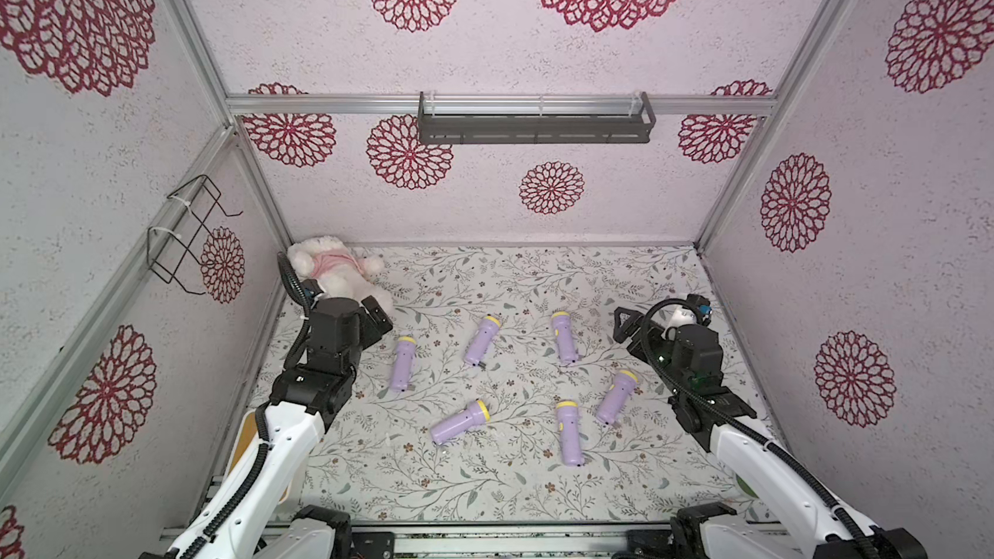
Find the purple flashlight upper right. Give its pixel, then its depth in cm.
(561, 322), 102.6 cm
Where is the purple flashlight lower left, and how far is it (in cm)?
(479, 413), 88.5 cm
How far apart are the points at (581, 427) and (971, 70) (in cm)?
80.5
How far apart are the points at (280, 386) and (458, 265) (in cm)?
70.0
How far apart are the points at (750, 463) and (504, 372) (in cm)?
53.1
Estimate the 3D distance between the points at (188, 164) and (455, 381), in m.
0.69
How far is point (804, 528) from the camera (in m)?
0.45
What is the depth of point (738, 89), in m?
0.94
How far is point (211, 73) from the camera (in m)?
0.87
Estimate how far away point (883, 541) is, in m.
0.43
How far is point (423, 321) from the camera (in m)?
1.08
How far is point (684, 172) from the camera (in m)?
1.10
